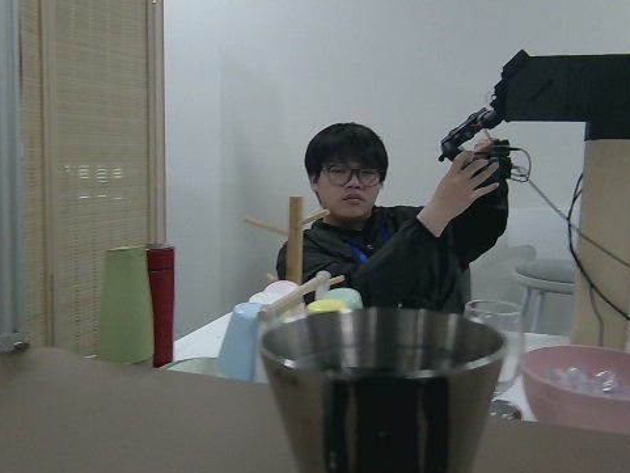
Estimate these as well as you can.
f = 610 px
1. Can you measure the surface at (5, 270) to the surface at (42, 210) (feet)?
2.8 ft.
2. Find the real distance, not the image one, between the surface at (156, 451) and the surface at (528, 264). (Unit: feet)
6.3 ft.
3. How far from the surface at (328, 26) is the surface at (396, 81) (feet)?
1.2 ft.
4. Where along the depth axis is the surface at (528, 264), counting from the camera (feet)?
7.2 ft.
